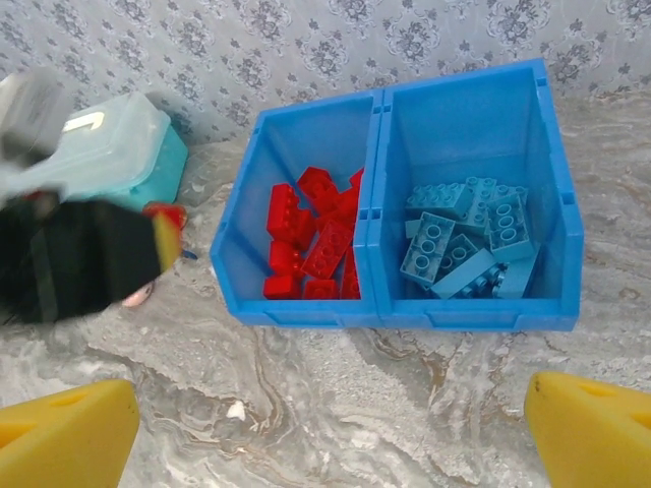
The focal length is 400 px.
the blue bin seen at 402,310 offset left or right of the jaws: Right by 64 millimetres.
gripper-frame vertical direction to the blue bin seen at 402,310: Down.
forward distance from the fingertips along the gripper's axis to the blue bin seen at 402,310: 212 millimetres.
